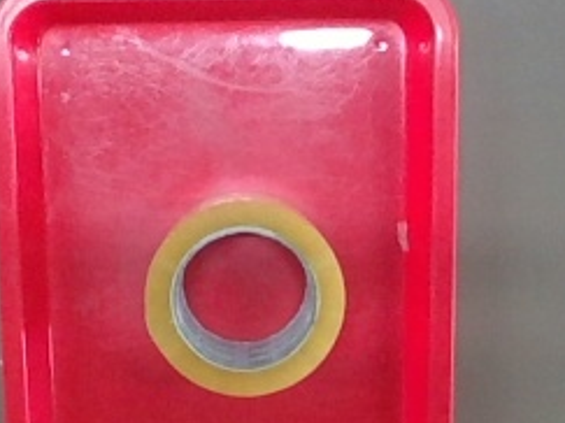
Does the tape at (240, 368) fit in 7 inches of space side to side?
Yes.
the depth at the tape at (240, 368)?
About 20.2 inches.
